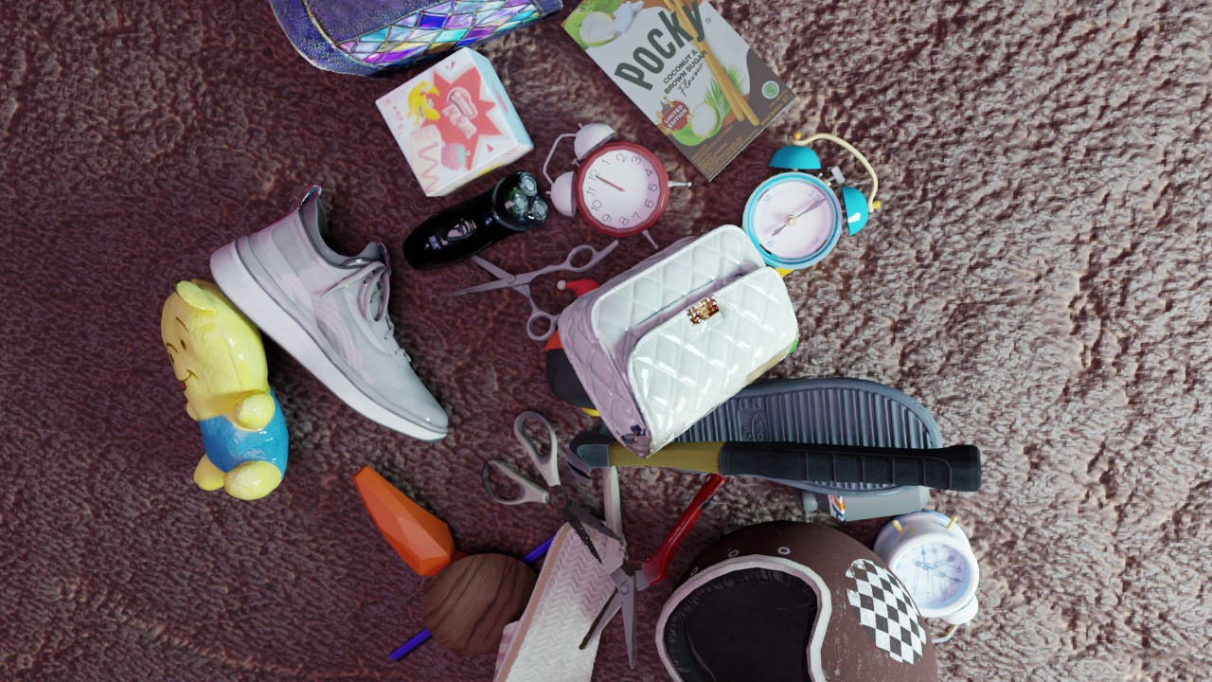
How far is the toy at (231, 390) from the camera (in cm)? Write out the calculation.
Edge pixels: (201, 280), (251, 500)
True size across the view ~ 21.2 cm
Apparent size = sqrt((251 - 201)**2 + (500 - 280)**2) = 226 px
Focal length ~ 870 px
Distance = focal length * true size / apparent size = 870 * 21.2 / 226 = 81.6 cm
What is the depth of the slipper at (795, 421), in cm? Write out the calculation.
Edge pixels: (686, 431), (941, 446)
True size across the view ~ 23.0 cm
Apparent size = sqrt((941 - 686)**2 + (446 - 431)**2) = 255 px
Distance = focal length * true size / apparent size = 870 * 23.0 / 255 = 78.5 cm
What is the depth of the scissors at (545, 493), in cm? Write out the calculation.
Edge pixels: (514, 423), (601, 561)
True size across the view ~ 15.2 cm
Apparent size = sqrt((601 - 514)**2 + (561 - 423)**2) = 163 px
Distance = focal length * true size / apparent size = 870 * 15.2 / 163 = 81.1 cm
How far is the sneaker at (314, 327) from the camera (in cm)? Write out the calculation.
Edge pixels: (235, 239), (447, 433)
True size across the view ~ 26.6 cm
Apparent size = sqrt((447 - 235)**2 + (433 - 239)**2) = 287 px
Distance = focal length * true size / apparent size = 870 * 26.6 / 287 = 80.6 cm
